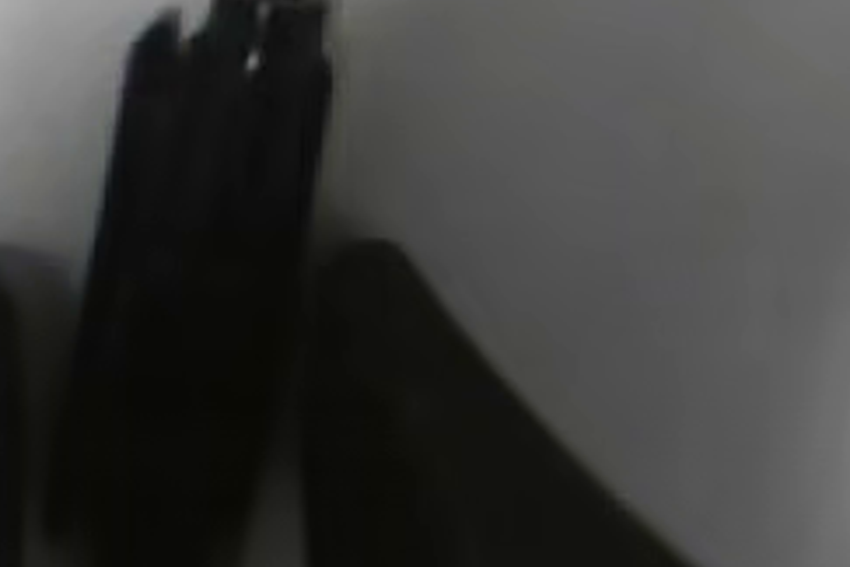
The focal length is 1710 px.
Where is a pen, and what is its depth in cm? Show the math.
Position in the image: (225, 106)
Edges: (64, 438), (257, 474)
Size in the image = sqrt((257 - 64)^2 + (474 - 438)^2) = 196 px
Physical size: about 1.3 cm
Depth = focal length * physical size / size in the image = 1710 * 1.3 / 196 = 11.3 cm
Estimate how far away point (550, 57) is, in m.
0.11
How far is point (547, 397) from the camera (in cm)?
11.7
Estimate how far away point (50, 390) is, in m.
0.12
